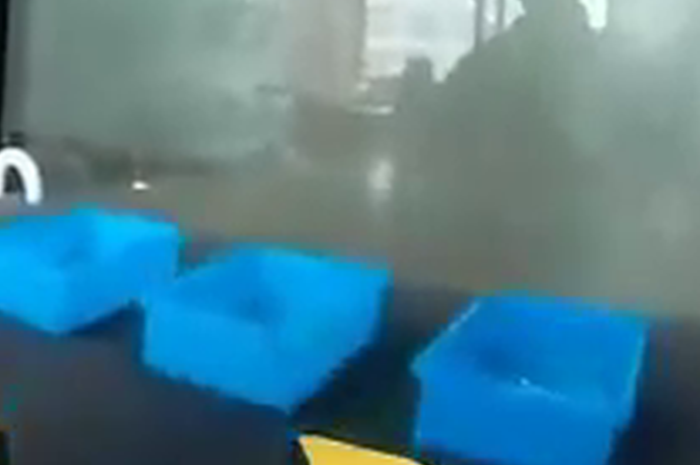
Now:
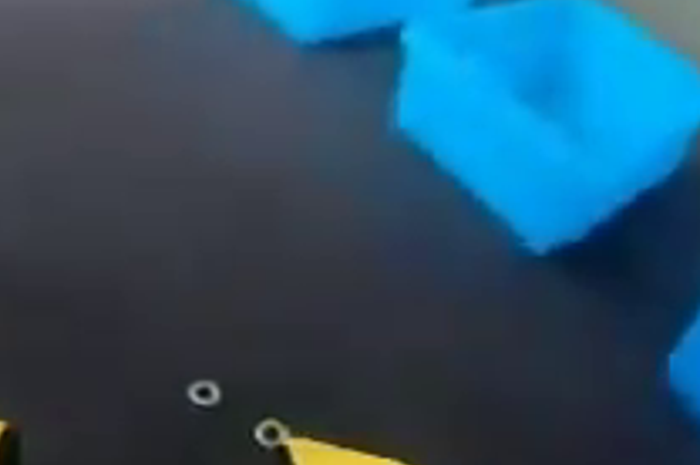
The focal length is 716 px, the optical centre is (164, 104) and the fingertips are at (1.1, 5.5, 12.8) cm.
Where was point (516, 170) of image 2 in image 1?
[251, 359]
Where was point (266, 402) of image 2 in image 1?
out of view
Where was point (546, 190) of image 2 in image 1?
[278, 362]
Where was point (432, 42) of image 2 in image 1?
[163, 300]
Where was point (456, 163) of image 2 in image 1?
[206, 375]
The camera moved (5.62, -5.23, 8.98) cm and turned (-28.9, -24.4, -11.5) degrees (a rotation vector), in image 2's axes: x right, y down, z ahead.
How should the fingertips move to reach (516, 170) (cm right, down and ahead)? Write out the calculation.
In image 1: (251, 359)
Lens distortion: too large to triangulate
Depth by eye: about 27.3 cm
Right of the camera: about 14.7 cm
Down from the camera: about 2.8 cm
Offset = (right, down, depth) - fingertips = (14.7, 2.8, 27.3) - (1.1, 5.5, 12.8) = (13.6, -2.7, 14.5) cm
If I closed now, would that point be between the fingertips? no
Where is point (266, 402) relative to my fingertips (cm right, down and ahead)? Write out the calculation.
In image 1: out of view, so can't triangulate
Depth by eye: about 21.0 cm
Right of the camera: about 3.2 cm
Down from the camera: about 9.4 cm
Offset = (right, down, depth) - fingertips = (3.2, 9.4, 21.0) - (1.1, 5.5, 12.8) = (2.1, 3.9, 8.2) cm
If I closed now, would that point be between the fingertips? no
